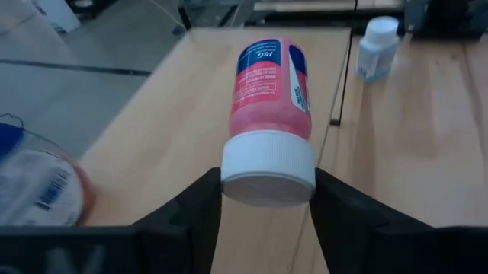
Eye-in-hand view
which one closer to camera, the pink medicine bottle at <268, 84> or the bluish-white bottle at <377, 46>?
That would be the pink medicine bottle.
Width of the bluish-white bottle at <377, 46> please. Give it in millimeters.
Somewhere near 54 mm.
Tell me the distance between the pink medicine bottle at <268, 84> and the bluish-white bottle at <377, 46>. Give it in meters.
roughly 0.335 m
